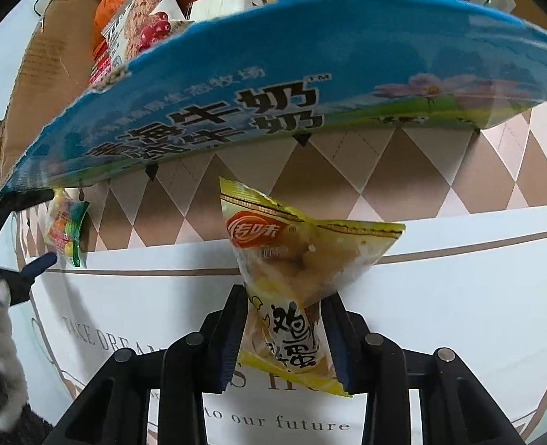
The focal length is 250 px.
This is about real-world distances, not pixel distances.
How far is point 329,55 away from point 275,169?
92 mm

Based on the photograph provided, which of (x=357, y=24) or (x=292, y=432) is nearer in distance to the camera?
(x=357, y=24)

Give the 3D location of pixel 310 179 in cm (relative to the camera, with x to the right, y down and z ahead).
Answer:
(2.1, -2.5, 14.1)

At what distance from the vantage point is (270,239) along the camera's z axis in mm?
96

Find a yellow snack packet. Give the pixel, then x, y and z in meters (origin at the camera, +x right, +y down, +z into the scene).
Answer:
(289, 273), at (0.006, 0.020, 0.096)

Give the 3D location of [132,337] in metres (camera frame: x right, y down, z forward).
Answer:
(-0.141, 0.112, 0.195)

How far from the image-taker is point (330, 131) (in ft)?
0.444

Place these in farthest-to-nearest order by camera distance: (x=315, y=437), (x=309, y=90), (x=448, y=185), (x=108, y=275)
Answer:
1. (x=108, y=275)
2. (x=315, y=437)
3. (x=448, y=185)
4. (x=309, y=90)

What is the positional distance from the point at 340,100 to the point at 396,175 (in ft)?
0.204

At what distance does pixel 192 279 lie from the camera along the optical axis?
0.550 ft

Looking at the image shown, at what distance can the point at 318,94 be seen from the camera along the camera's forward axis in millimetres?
83

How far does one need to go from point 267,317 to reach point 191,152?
0.372ft

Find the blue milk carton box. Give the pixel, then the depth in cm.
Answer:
(285, 90), 7.8 cm

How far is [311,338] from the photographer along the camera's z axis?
104mm

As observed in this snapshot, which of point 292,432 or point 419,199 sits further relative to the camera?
point 292,432

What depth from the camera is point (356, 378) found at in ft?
0.207

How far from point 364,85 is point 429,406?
0.364 ft

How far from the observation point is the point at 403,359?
2.43 inches

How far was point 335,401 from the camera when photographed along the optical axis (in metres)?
0.148
